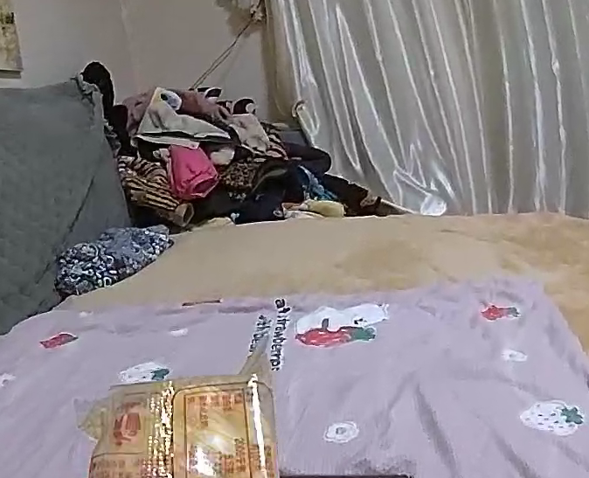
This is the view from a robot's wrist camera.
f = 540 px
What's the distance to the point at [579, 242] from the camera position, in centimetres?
Somewhere near 123.6 cm.

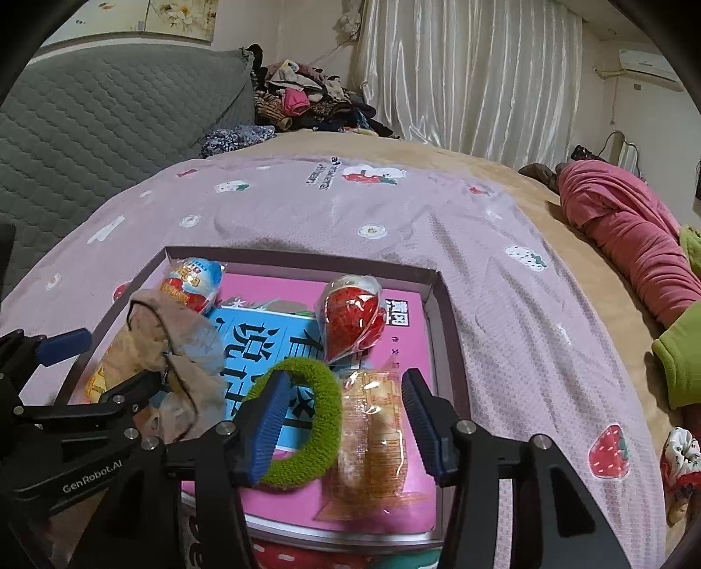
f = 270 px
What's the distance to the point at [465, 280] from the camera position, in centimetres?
Somewhere near 27.8 cm.

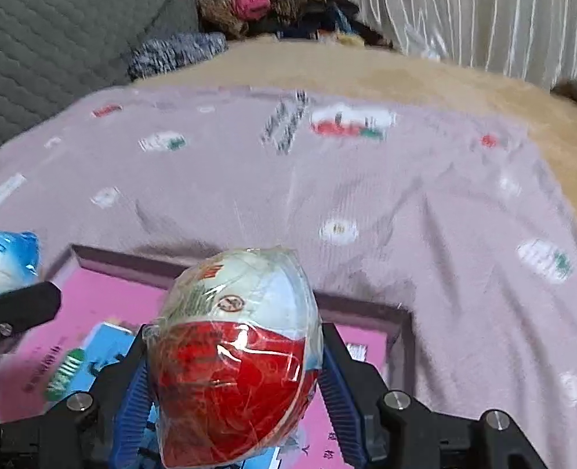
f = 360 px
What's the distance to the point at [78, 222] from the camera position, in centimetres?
Somewhere near 35.8 cm.

